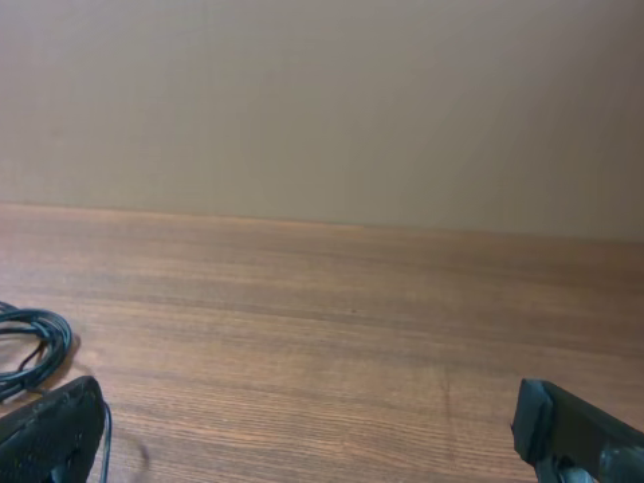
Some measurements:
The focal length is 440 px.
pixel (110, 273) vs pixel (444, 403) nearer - pixel (444, 403)
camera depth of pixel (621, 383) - 14 inches
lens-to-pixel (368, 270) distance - 20 inches
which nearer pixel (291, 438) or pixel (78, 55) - pixel (291, 438)
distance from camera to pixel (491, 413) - 13 inches
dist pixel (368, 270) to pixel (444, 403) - 8 inches
